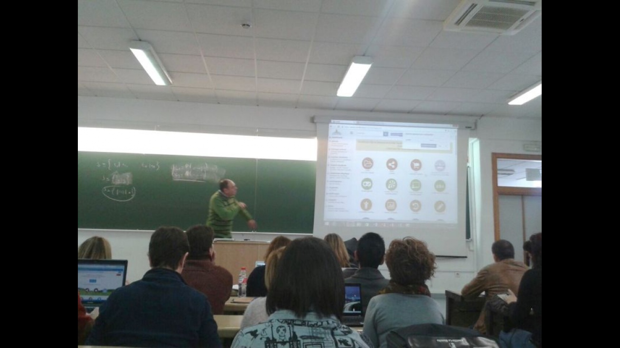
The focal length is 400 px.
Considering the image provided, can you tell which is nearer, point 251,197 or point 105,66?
point 105,66

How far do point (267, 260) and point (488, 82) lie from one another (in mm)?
4002

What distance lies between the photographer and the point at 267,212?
599 cm

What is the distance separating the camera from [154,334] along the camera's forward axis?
5.50ft

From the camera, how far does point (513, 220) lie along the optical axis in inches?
263

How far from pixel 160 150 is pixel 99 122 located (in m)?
0.98

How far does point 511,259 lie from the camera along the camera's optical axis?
3.48 meters

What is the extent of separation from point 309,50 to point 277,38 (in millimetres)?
396

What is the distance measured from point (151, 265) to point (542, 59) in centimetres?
184

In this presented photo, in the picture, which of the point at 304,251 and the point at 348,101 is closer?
the point at 304,251

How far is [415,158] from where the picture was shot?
617 centimetres

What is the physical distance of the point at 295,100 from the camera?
5.83 m

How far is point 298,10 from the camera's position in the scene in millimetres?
3420

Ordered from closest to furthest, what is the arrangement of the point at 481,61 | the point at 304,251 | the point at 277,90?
the point at 304,251 < the point at 481,61 < the point at 277,90

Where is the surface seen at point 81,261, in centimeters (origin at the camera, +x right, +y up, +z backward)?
(-136, -52, -239)

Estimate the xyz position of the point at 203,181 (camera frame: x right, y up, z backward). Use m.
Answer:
(-1.56, -0.11, -5.91)

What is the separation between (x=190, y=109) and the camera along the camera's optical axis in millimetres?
6027

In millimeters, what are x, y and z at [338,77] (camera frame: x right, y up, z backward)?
(346, 1179, -4930)

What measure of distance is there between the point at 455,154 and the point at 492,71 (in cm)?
183

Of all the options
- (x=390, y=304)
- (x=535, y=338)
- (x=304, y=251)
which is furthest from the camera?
(x=535, y=338)

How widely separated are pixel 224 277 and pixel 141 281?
920 mm

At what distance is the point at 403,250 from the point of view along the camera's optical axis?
215 cm
